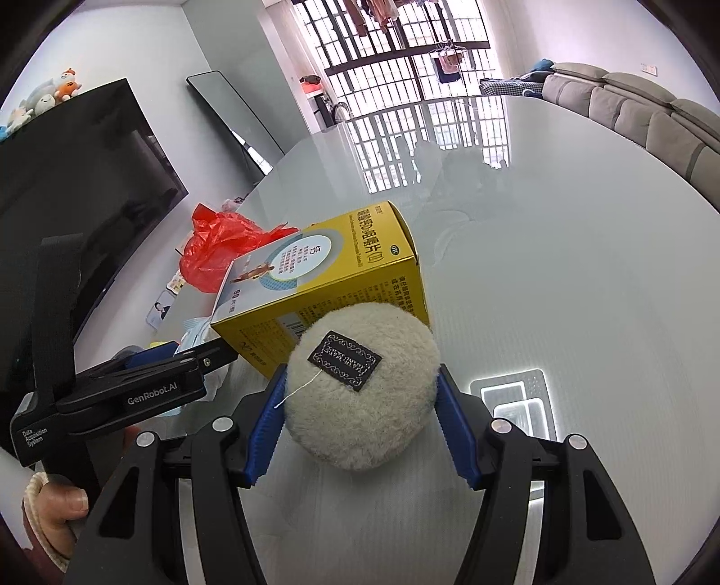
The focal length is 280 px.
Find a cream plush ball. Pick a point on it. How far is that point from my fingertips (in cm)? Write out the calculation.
Where the fingertips would meet: at (362, 383), depth ≈ 12.9 cm
Cream plush ball: at (360, 387), depth ≈ 9.4 cm
Forward = object depth - fingertip depth = 9.4 - 12.9 = -3.5 cm
Right of the fingertips ≈ -0.1 cm
Down from the fingertips ≈ -0.8 cm
Total distance = √(forward² + right² + down²) = √((-3.5)² + (-0.1)² + (-0.8)²) = 3.6 cm
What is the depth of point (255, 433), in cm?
7.4
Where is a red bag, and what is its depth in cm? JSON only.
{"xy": [221, 252], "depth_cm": 21.1}
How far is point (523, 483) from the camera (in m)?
0.049
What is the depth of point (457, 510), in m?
0.095
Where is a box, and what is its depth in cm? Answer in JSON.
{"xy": [324, 288], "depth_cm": 12.4}
